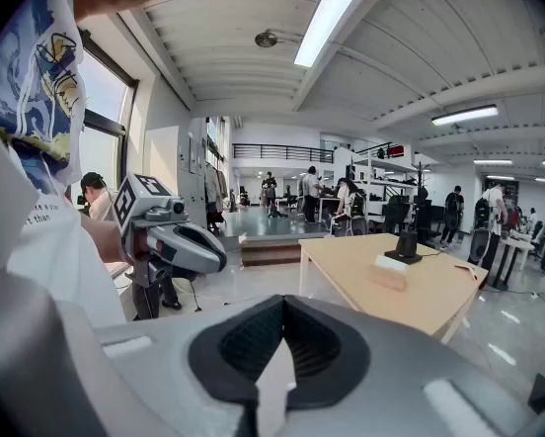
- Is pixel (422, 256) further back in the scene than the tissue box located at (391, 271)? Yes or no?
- Yes
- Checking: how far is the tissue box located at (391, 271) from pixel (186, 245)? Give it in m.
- 0.684 meters
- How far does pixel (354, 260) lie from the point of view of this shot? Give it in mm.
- 767 millimeters
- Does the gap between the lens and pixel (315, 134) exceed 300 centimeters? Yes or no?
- Yes
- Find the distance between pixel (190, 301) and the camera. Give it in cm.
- 140.4 centimeters
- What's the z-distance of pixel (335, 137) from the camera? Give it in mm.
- 5231 millimeters
